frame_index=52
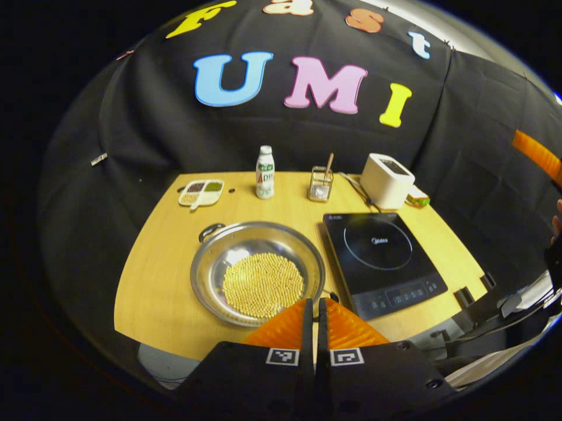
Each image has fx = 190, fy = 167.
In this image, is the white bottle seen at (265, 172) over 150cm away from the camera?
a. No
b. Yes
a
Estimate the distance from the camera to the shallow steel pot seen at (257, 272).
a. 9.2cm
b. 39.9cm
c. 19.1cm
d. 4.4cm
b
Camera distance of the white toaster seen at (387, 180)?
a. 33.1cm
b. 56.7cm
b
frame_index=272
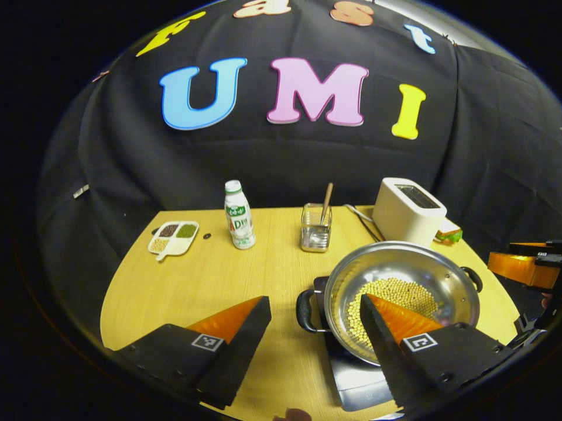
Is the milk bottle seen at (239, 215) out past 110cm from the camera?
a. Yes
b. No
b
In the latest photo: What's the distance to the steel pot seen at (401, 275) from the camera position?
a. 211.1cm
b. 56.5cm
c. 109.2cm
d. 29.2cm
d
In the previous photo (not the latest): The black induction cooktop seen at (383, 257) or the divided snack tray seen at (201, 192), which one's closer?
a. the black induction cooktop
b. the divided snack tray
a
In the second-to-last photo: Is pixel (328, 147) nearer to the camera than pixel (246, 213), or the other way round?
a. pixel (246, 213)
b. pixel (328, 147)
a
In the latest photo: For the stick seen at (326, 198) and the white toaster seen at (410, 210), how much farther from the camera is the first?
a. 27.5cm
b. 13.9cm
b
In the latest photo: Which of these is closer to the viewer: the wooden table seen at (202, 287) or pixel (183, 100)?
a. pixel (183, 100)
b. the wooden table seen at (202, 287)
b
